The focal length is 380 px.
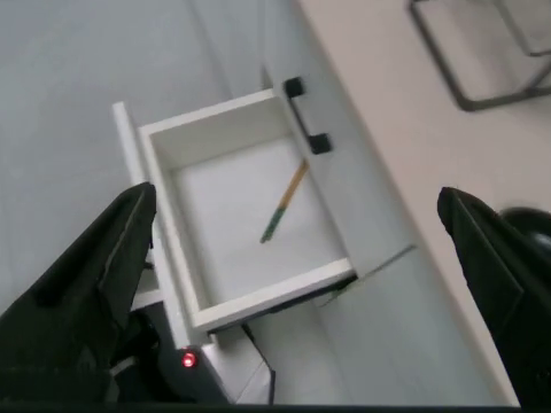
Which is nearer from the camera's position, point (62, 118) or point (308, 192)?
point (308, 192)

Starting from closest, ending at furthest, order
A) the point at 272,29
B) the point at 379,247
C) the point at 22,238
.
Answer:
1. the point at 379,247
2. the point at 272,29
3. the point at 22,238

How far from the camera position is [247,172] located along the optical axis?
72.2 centimetres

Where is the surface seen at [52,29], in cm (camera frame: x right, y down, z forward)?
(-79.6, -63.3, 132.1)

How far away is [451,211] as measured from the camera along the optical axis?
119 mm

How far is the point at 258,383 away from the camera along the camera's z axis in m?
0.735

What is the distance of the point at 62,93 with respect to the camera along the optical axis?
48.54 inches

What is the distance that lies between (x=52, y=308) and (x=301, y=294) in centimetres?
56.1

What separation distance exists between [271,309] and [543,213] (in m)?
0.450

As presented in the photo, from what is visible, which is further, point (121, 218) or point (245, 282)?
point (245, 282)

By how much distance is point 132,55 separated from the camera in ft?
4.172

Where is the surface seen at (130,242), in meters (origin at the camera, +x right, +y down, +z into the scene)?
(-0.039, 0.010, 0.101)

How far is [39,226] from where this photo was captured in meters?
1.090

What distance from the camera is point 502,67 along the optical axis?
31.5 centimetres

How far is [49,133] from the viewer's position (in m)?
1.186

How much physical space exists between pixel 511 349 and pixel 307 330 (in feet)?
3.134

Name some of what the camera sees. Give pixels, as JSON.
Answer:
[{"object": "drawer", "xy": [161, 218]}]

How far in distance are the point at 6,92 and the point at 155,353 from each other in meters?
1.060
